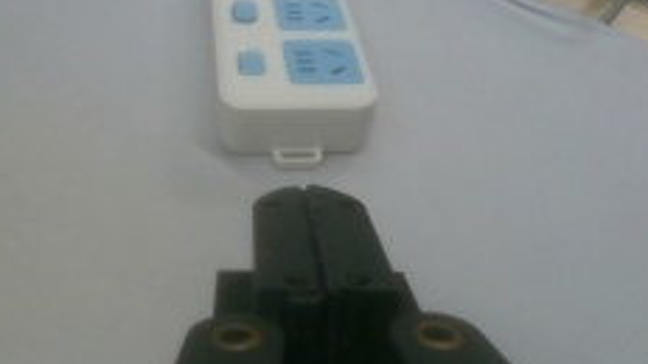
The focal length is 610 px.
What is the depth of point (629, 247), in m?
0.257
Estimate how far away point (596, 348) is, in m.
0.223
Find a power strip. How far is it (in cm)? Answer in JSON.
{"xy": [284, 40], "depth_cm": 29.1}
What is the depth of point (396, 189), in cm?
27.3
